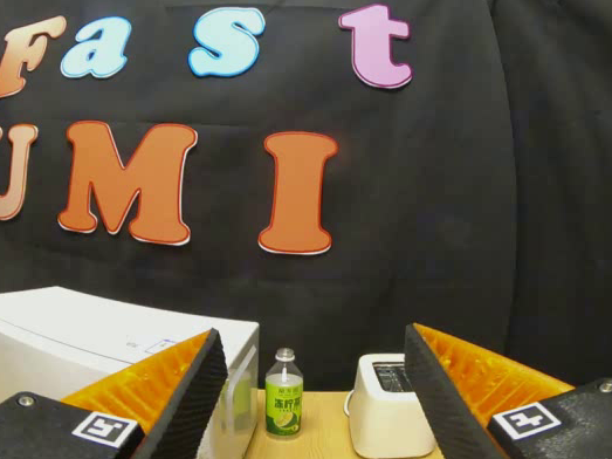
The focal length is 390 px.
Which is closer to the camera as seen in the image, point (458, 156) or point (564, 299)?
point (564, 299)

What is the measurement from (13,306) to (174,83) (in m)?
0.687

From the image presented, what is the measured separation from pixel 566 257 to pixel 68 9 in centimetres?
162.6

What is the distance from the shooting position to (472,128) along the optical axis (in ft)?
2.820

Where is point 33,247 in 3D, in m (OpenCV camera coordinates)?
(-0.727, 0.095, 0.813)

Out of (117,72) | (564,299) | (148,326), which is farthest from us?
(117,72)

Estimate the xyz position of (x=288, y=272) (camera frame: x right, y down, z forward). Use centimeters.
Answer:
(-3.9, 11.2, 84.9)

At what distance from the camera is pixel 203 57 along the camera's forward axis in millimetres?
820

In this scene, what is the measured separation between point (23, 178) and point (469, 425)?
3.614 feet

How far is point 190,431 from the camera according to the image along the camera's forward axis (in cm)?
10.9

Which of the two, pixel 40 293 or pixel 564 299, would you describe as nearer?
pixel 40 293

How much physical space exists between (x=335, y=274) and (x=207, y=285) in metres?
0.293

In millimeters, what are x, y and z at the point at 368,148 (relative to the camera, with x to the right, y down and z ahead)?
(147, -215, 856)

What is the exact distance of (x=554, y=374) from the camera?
685 millimetres

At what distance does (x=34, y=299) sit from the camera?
0.512m

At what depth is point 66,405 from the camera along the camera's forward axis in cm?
8.1

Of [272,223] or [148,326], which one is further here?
[272,223]

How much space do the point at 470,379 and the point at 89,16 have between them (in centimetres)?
126.7

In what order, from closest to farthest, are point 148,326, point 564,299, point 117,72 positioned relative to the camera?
point 148,326 < point 564,299 < point 117,72

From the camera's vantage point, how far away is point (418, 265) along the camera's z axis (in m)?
0.858

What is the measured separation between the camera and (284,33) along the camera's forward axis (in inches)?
32.91

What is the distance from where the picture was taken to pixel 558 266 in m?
0.738

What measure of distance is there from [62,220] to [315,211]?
63.8 cm
